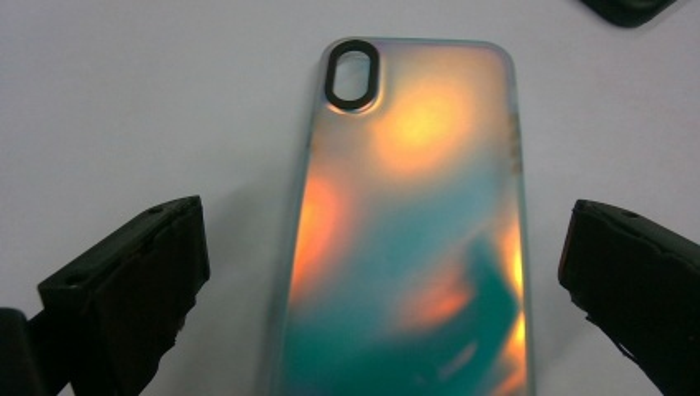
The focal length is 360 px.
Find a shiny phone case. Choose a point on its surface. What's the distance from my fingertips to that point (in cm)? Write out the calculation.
Where the fingertips would meet: pixel (380, 222), depth ≈ 11.4 cm
Shiny phone case: pixel (413, 240), depth ≈ 11.3 cm
Ahead = object depth - fingertip depth = 11.3 - 11.4 = -0.1 cm
Right of the fingertips ≈ 1.0 cm
Down from the fingertips ≈ 0.6 cm
Straight-line distance = √(ahead² + right² + down²) = √((-0.1)² + 1.0² + 0.6²) = 1.2 cm
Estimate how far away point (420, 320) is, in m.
0.105
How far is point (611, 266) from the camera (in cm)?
7.4
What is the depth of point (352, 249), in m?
0.113
